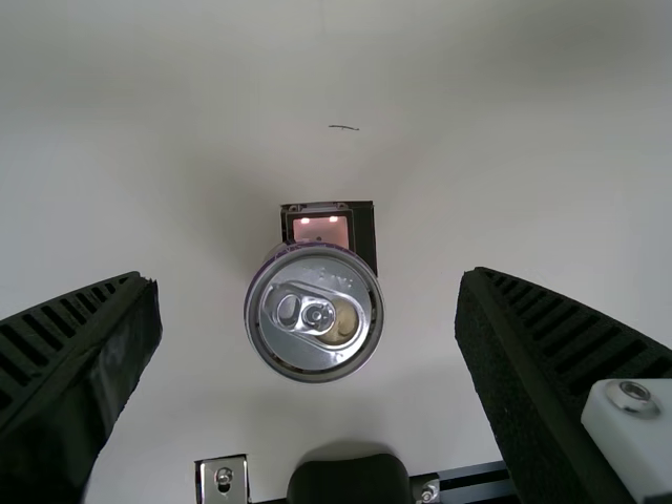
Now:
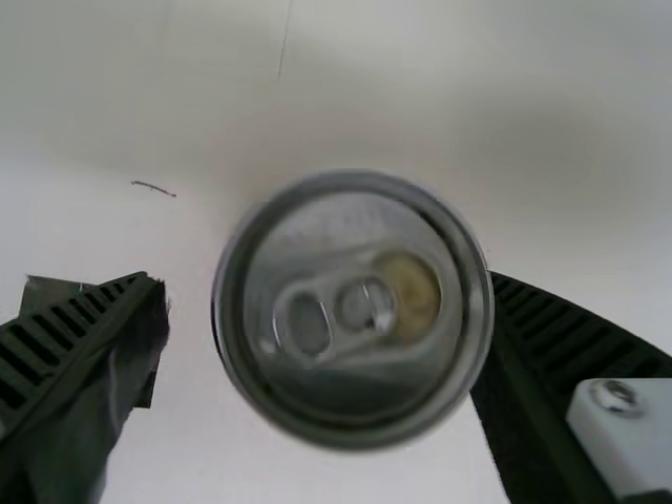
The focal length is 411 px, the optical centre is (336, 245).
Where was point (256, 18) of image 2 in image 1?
out of view
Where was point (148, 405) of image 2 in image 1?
[378, 274]
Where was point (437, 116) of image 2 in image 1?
[519, 30]
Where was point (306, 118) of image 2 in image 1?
[431, 54]
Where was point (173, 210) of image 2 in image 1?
[362, 139]
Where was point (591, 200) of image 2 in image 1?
[644, 63]
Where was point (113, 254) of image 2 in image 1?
[332, 178]
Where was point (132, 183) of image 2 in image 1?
[329, 127]
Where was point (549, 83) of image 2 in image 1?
out of view
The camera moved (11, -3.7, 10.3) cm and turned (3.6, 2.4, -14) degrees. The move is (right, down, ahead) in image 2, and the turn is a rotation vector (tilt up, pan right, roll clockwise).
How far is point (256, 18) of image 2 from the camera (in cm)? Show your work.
Match in image 1: out of view, so can't triangulate
Estimated depth: about 22.6 cm
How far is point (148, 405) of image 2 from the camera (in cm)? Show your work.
Match in image 1: (378, 274)
Lens distortion: small
Without the rotation = (378, 274) rotated by (-3.6, -2.4, 14) degrees = (350, 307)
Disparity in x = 350 - 148 = 202 px
Pixels from centre = 350 - 336 = 14 px
Depth = (focal length * move right - pixels from centre * move ahead) / disparity = (411 * 11 - 14 * 10.3) / 202 = (4521 - 144.2) / 202 = 4376.8 / 202 = 21.7 cm
